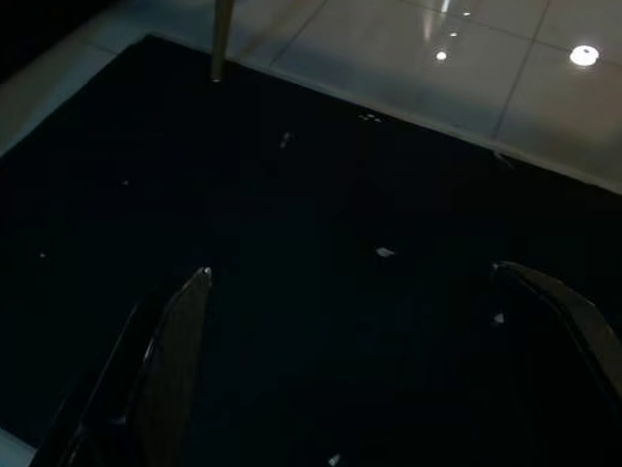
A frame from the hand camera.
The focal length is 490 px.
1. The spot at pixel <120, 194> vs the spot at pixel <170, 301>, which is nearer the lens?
the spot at pixel <170, 301>
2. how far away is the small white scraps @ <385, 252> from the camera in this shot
89.1 centimetres
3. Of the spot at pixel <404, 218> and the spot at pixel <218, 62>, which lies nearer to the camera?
the spot at pixel <404, 218>
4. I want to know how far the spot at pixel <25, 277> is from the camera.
88.9 centimetres
